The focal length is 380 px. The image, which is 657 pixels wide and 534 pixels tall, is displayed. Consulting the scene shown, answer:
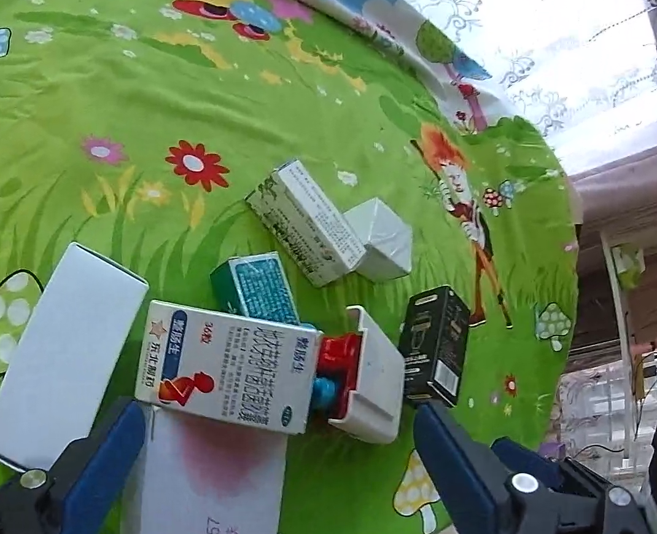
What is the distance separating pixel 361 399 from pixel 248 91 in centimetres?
22.8

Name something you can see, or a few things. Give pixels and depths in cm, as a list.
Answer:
- pink blotch (220, 459): 13.6 cm
- black box (435, 352): 24.4 cm
- green cartoon cloth (38, 131): 15.2 cm
- plain white box (63, 352): 10.3 cm
- white case (373, 376): 18.8 cm
- teal box (256, 287): 18.2 cm

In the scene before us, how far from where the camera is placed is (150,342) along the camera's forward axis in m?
0.131

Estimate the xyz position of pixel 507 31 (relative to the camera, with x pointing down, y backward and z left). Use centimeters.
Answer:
(-43.2, -54.1, -34.2)

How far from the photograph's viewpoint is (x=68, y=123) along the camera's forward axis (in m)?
0.164

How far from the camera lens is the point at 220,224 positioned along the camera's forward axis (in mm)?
211

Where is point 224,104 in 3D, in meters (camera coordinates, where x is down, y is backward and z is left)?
(-0.115, -0.242, 0.069)

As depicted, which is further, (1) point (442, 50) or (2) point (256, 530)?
(1) point (442, 50)

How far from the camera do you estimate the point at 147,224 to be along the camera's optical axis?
0.595 ft

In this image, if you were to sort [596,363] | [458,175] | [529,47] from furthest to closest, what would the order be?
[596,363]
[529,47]
[458,175]

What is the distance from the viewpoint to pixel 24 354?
0.093m

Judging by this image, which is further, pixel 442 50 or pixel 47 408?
pixel 442 50

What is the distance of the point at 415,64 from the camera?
48.3 cm

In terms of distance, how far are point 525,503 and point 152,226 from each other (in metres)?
0.195

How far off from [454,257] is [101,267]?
1.100 ft

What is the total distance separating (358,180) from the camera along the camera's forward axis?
0.307 m

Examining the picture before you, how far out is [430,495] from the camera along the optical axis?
0.260m

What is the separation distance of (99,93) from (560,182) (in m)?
0.564
